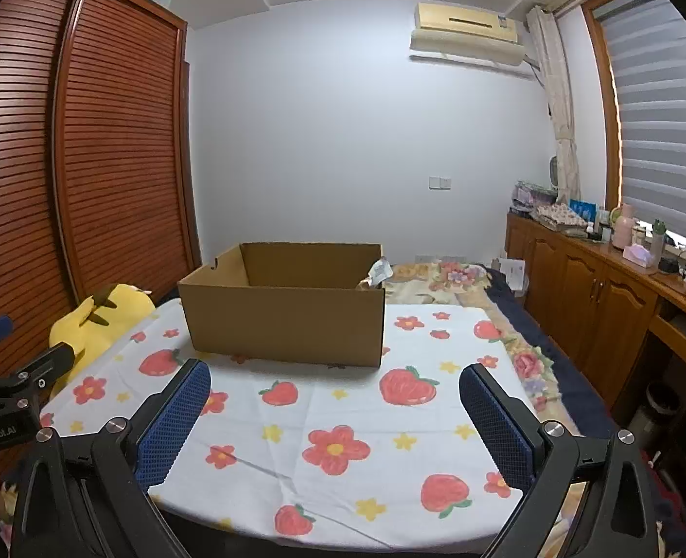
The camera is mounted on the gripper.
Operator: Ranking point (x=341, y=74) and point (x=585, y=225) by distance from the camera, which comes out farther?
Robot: point (x=341, y=74)
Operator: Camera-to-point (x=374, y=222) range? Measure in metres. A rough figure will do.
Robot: 2.2 m
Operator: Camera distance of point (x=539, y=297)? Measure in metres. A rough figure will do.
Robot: 1.7 m
